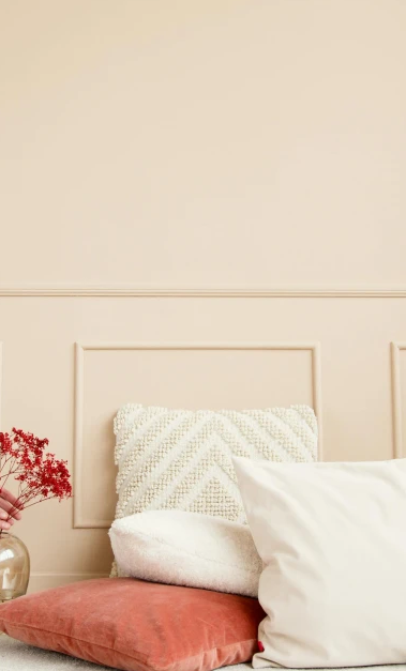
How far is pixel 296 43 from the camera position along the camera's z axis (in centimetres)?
244

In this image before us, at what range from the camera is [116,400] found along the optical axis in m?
2.28

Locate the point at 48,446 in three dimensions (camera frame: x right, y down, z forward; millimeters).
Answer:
(-442, 319, 2245)

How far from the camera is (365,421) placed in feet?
7.63

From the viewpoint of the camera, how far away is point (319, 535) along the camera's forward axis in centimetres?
141

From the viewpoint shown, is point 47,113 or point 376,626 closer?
point 376,626

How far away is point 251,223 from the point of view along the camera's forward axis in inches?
92.9

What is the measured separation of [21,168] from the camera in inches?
92.0

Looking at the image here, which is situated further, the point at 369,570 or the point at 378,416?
the point at 378,416

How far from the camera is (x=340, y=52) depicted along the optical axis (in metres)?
2.44

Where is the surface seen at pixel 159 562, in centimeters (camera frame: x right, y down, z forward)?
(-9, 45, 157)

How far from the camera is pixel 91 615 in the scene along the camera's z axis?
137cm

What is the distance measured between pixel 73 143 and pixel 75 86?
7.2 inches

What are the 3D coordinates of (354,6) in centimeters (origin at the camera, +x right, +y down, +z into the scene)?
(48, -104, 246)

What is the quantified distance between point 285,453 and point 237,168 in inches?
34.3

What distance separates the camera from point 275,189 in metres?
2.38

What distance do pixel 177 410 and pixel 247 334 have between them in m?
0.31

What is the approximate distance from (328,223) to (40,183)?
0.87 metres

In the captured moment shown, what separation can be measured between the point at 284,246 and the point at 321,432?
567mm

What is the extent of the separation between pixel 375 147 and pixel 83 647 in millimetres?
1713
